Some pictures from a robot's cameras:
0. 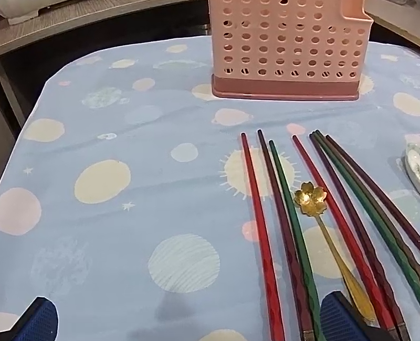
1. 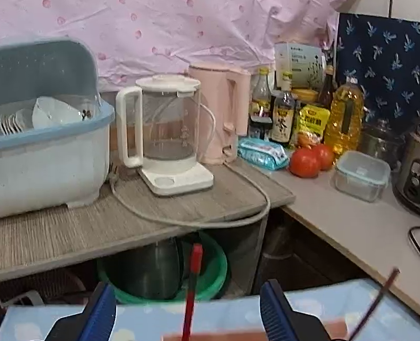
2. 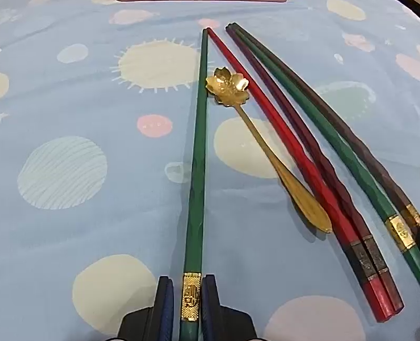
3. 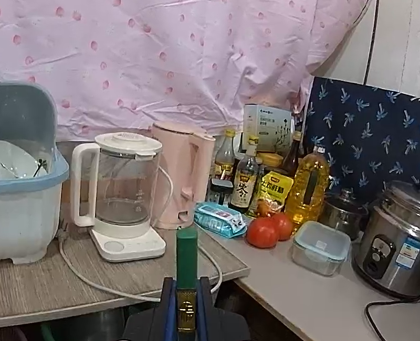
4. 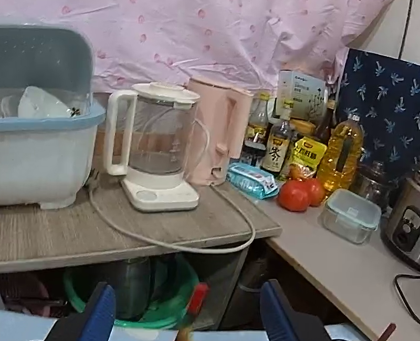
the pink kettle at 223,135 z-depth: 0.727 metres
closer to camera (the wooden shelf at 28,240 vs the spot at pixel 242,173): the wooden shelf at 28,240
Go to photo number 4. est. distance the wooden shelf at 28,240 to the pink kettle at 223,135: 0.463 metres
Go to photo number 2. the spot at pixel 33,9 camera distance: 0.275 metres
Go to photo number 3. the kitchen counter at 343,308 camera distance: 0.626 metres
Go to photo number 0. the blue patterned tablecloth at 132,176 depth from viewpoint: 0.276 metres
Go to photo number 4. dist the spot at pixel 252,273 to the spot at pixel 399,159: 0.664 metres
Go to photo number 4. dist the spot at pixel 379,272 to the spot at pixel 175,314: 0.497 metres
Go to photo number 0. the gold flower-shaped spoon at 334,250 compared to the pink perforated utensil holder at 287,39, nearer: the gold flower-shaped spoon
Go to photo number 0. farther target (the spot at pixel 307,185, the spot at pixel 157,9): the spot at pixel 157,9
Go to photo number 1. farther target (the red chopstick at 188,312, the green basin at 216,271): the green basin
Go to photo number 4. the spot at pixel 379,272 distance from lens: 0.637 metres
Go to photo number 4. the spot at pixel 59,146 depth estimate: 0.461 metres
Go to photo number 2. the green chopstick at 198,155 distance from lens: 0.164 metres
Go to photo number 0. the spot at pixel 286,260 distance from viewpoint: 0.212 metres
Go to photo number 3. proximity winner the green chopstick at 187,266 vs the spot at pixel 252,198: the green chopstick at 187,266
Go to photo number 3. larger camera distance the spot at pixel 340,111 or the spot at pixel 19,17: the spot at pixel 340,111
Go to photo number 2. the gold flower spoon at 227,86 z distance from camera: 0.192 metres
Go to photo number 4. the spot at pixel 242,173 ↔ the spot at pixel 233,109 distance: 0.226 metres
